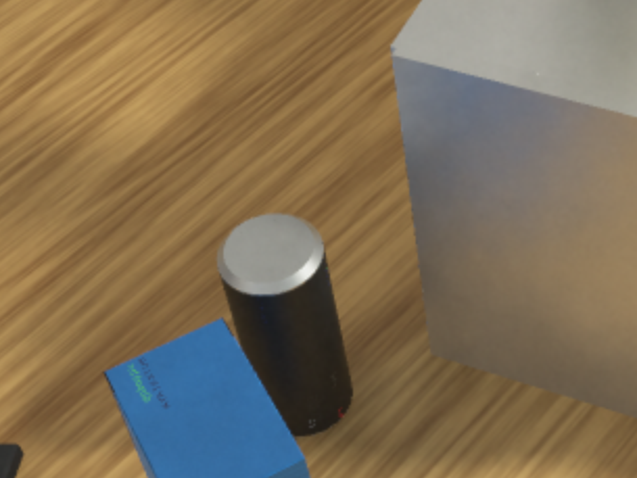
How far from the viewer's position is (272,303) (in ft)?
2.359

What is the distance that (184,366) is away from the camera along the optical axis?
66.2 cm

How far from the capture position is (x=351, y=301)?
870mm

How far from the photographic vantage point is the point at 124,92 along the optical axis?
1.018m

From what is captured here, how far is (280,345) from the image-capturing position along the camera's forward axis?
29.31 inches

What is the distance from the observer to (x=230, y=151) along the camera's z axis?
96.8 cm

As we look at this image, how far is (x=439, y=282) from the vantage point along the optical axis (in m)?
0.779
